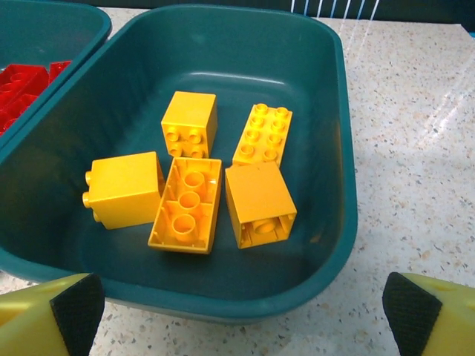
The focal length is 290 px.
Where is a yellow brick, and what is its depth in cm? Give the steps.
Location: (126, 185)
Edges: (118, 156), (128, 225)
Size in the image = √((128 - 118)² + (225 - 156)²) = 70 px
Real size ≈ 4.3 cm
Depth = focal length · real size / size in the image = 290 · 4.3 / 70 = 17.8 cm
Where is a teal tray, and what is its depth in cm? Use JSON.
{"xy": [276, 58], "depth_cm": 24.6}
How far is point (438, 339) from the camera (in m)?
0.069
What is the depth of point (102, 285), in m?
0.093
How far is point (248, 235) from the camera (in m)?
0.170
